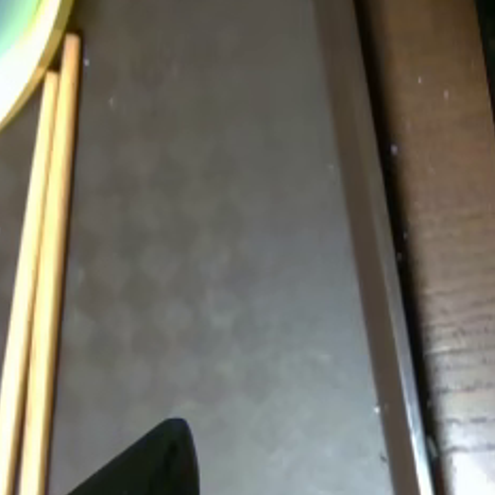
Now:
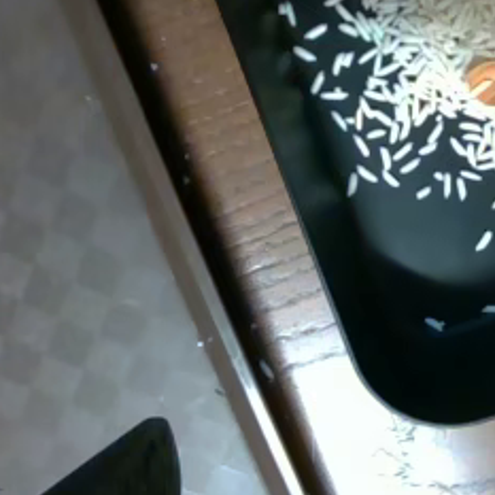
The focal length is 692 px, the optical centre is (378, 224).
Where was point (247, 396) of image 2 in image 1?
[416, 467]
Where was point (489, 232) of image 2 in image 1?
out of view
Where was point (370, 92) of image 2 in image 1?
out of view
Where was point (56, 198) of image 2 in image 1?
[280, 248]
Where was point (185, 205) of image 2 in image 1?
[393, 278]
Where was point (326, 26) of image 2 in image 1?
out of view
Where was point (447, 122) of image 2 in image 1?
out of view
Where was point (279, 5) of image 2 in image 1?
out of view
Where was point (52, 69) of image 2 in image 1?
[305, 135]
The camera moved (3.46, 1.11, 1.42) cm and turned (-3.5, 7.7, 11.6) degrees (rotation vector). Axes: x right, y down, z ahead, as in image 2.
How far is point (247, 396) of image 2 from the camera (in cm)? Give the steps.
Match in image 1: (416, 467)
Lens distortion: small
With the camera's turn undone = (416, 467) rotated by (3.5, -7.7, -11.6) degrees = (367, 417)
Disparity in x = 367 - 247 = 120 px
Pixels from centre = 367 - 378 = -11 px
Depth = (focal length * move right - pixels from centre * move ahead) / disparity = (692 * 3.46 - (-11) * 1.42) / 120 = (2394.32 - (-15.62)) / 120 = 2409.94 / 120 = 20.1 cm
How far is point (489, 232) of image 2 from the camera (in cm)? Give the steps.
Match in image 1: out of view, so can't triangulate
Depth by eye ≈ 20.3 cm
